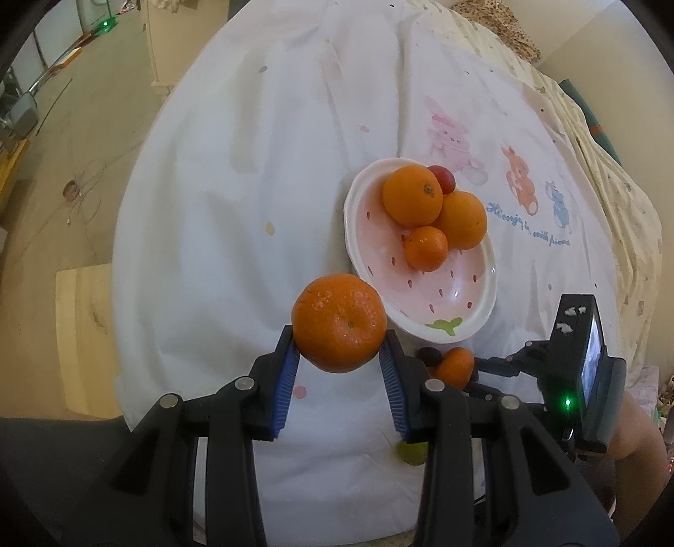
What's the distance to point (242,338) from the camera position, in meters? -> roughly 0.168 m
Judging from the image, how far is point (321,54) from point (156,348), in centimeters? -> roughly 38.7 cm
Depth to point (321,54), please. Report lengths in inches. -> roughly 10.5 in
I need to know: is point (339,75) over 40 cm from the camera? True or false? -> false
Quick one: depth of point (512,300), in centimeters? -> roughly 28.6 cm
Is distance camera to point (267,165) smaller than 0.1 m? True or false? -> false
